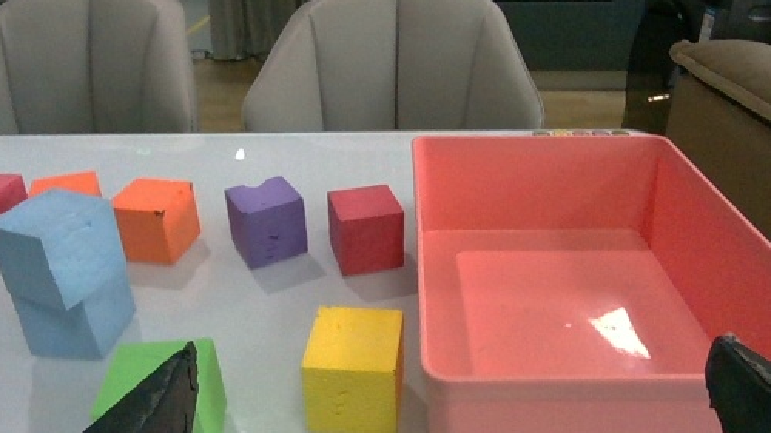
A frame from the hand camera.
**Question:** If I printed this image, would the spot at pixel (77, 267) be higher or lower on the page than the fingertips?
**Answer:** higher

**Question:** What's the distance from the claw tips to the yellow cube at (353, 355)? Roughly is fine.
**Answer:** 30 cm

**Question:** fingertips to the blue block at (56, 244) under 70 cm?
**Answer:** yes

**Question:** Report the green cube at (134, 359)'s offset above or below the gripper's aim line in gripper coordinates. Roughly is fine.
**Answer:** 20 cm down

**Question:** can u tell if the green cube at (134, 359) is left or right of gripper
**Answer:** left

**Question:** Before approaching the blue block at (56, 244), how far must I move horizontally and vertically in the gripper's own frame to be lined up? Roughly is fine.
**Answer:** 23 cm left / 15 cm down

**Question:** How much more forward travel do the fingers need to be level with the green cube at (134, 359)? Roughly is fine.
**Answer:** 21 cm

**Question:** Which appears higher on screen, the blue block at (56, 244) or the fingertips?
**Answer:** the blue block at (56, 244)

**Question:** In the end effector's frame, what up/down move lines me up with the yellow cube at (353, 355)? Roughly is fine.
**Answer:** 20 cm down

